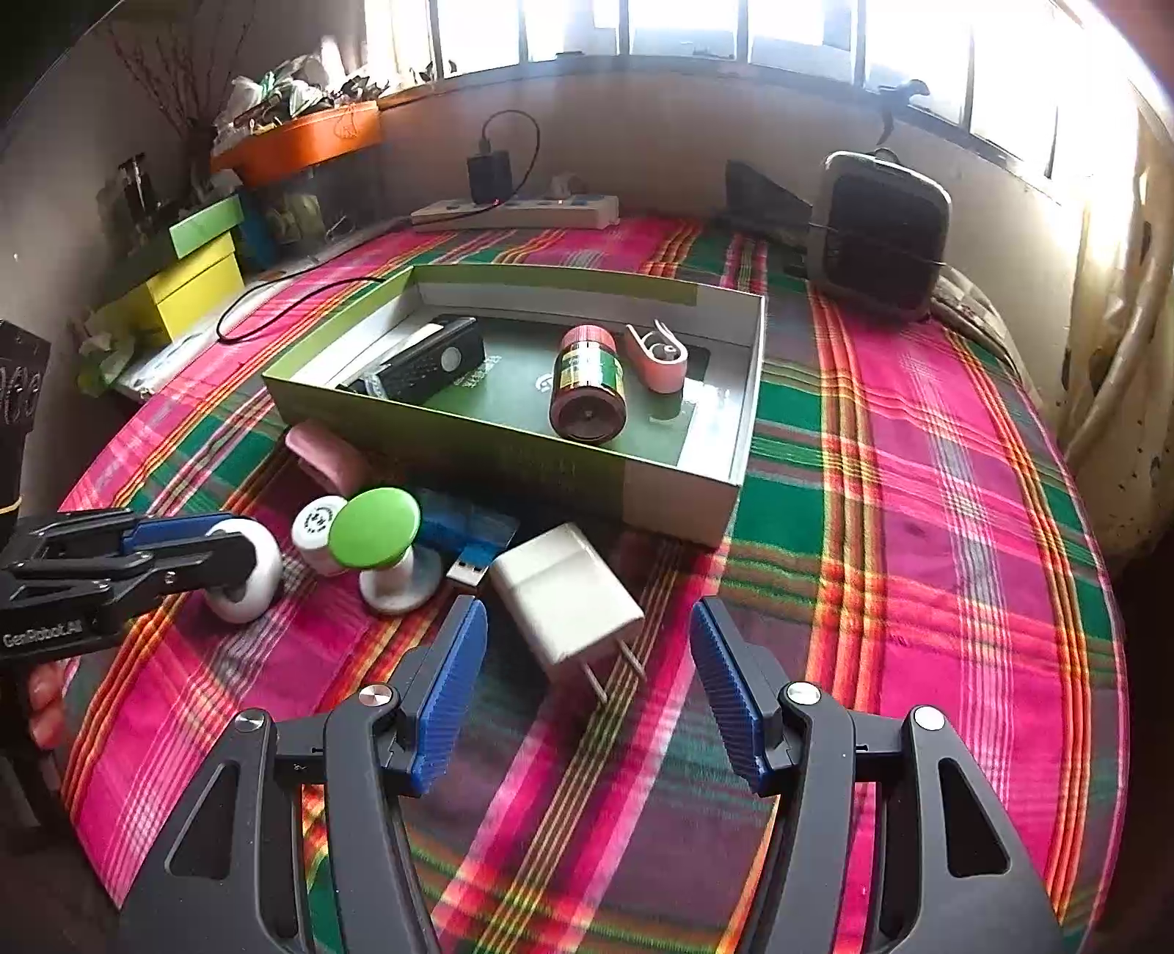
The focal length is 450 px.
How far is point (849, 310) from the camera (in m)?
0.301
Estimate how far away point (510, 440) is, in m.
0.155
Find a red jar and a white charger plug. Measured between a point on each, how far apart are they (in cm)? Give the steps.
Red jar: at (588, 381), depth ≈ 17.4 cm
White charger plug: at (566, 598), depth ≈ 12.8 cm
Difference in the image plane ≈ 7.4 cm
Depth difference = 17.4 - 12.8 = 4.6 cm
Distance = √(difference in the image plane² + depth difference²) = √(7.4² + 4.6²) = 8.7 cm
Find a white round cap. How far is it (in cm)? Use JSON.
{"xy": [318, 523], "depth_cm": 15.0}
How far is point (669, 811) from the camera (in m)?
0.101
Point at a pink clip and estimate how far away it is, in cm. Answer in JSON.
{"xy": [661, 356], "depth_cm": 22.4}
